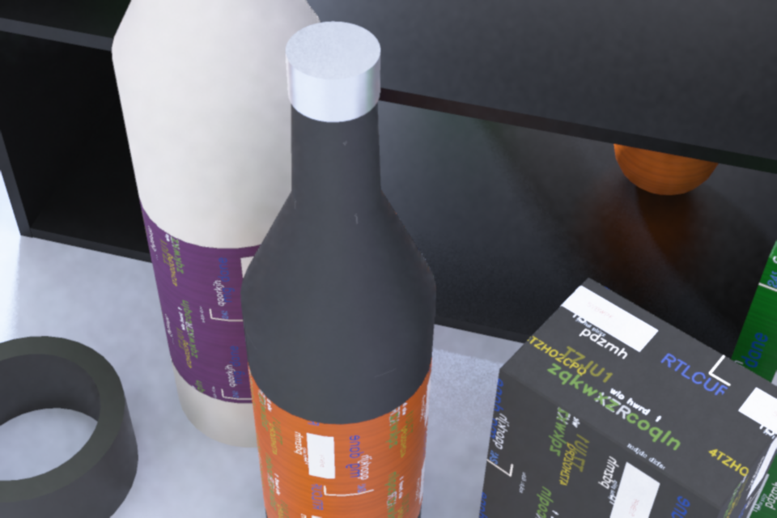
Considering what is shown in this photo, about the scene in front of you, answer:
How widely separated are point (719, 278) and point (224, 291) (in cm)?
32.2

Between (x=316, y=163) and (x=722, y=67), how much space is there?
28.0 centimetres

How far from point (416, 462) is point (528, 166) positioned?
30.8 cm

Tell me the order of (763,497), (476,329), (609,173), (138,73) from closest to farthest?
1. (138,73)
2. (763,497)
3. (476,329)
4. (609,173)

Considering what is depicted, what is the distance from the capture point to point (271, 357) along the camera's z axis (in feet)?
1.44

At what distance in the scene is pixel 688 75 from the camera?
57.8cm

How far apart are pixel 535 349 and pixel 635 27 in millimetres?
220

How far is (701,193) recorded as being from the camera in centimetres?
75.2

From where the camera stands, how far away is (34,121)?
69.9 cm

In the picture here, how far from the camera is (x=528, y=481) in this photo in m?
0.49

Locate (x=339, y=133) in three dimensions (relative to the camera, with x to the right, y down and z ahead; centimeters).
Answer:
(-1.6, -4.1, 37.7)

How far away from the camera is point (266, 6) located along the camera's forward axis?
1.481 feet

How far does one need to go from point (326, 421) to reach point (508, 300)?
255 mm

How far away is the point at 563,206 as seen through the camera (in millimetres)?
742

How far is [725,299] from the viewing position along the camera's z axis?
27.19 inches

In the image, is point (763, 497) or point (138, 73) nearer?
point (138, 73)

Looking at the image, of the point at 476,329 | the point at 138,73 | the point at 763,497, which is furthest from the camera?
the point at 476,329

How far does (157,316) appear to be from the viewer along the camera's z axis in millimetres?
686

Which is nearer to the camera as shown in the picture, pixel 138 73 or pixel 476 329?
pixel 138 73

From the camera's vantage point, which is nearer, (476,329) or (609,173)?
(476,329)

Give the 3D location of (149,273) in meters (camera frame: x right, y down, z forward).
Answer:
(-0.145, 0.009, 0.709)

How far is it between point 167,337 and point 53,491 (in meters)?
0.10

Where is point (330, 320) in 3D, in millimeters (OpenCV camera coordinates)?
(-21, 22, 421)
